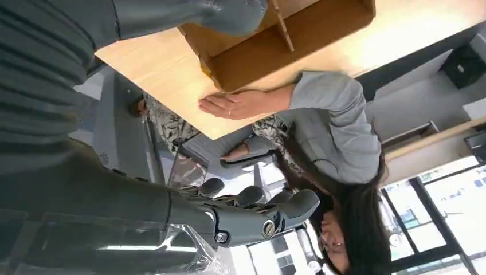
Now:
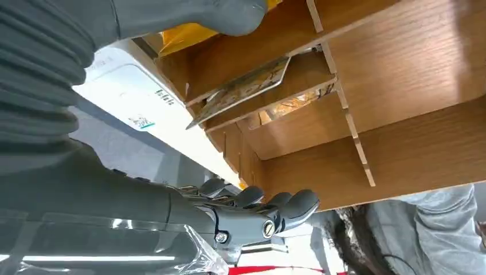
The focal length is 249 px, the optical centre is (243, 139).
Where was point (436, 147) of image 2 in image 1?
[326, 19]
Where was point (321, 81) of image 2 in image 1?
out of view
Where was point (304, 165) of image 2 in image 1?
[244, 53]
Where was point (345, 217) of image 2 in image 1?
[279, 146]
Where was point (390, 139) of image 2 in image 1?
[299, 21]
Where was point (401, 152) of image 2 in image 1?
[306, 27]
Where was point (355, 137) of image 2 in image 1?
[276, 8]
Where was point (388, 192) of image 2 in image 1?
[302, 53]
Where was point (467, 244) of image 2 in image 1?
[363, 130]
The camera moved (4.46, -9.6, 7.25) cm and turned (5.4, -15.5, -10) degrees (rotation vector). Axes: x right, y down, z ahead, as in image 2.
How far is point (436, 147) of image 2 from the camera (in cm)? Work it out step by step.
In image 1: (326, 19)
Lens distortion: small
Corrected for the turn = (326, 19) rotated by (-5.4, 15.5, 10) degrees = (426, 55)
Parallax in y = 55 − 147 = -92 px
Pixels from centre = 55 − 139 = -84 px
Depth = (focal length × move down − pixels from centre × move ahead) / parallax = (249 × (-9.6) − (-84) × 7.25) / (-92) = (-2390.4 − (-609)) / (-92) = -1781.4 / (-92) = 19.4 cm
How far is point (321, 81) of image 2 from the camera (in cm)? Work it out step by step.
In image 1: out of view, so can't triangulate
Depth by eye ≈ 15.2 cm
